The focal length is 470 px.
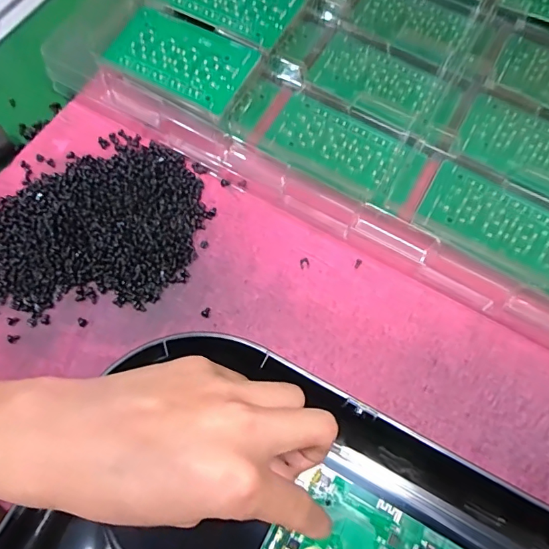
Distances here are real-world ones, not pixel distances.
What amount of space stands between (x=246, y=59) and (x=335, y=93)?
70 mm

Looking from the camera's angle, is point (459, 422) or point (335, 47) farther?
point (335, 47)

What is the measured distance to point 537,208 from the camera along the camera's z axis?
327 mm

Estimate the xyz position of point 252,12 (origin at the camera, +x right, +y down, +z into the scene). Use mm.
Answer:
(-18, -201, 349)

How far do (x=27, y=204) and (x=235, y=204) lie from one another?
5.65 inches

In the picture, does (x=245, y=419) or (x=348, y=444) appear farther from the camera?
(x=348, y=444)

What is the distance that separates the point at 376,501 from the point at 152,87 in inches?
11.78

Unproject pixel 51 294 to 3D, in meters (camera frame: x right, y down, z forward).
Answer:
(-0.145, 0.013, 0.289)

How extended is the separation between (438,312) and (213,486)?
18.6cm

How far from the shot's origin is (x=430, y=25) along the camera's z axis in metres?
0.380

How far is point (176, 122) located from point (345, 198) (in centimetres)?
13.1

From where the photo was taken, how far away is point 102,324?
0.288 m

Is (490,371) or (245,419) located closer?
(245,419)

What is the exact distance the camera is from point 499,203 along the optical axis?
326mm

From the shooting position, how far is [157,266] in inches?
11.70

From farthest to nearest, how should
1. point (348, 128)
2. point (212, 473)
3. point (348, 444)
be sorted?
point (348, 128) > point (348, 444) > point (212, 473)

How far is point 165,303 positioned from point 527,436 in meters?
0.228

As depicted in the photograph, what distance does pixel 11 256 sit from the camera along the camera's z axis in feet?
0.953

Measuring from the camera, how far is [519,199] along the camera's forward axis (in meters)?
0.328

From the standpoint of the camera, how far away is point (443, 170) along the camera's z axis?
0.332 meters

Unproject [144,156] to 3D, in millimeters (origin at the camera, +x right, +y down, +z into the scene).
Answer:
(-93, -84, 320)

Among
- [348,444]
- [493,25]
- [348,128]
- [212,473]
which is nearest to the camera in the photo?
[212,473]

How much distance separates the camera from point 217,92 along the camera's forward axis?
12.61 inches
